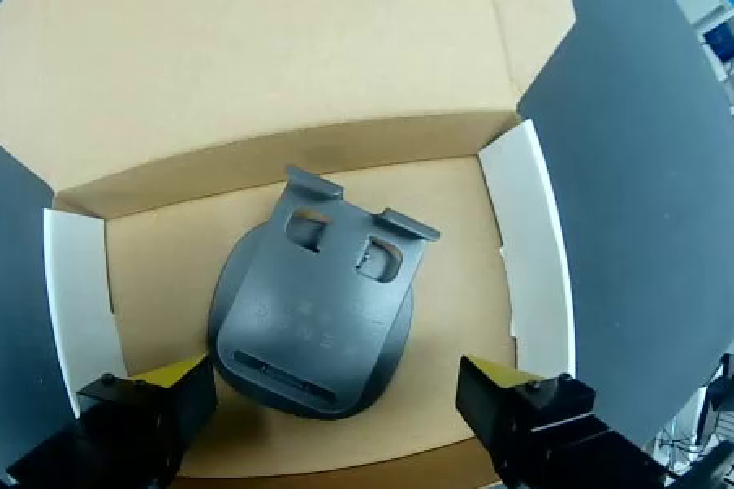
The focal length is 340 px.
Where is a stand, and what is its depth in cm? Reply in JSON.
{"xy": [312, 314], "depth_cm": 13.3}
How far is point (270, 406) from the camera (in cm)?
14.2
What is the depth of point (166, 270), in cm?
14.6
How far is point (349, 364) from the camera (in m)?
0.132
